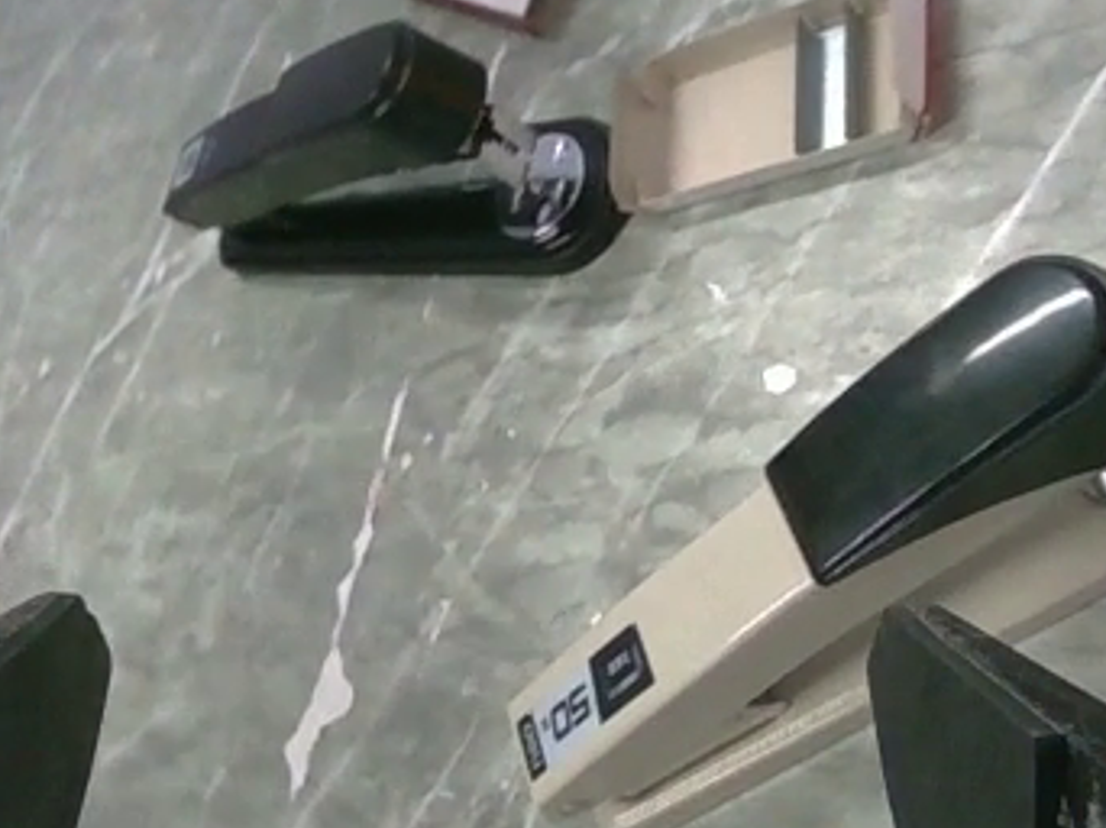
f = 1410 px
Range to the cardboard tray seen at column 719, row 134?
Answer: Around 33.6 cm.
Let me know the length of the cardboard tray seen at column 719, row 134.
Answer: Around 7.9 cm.
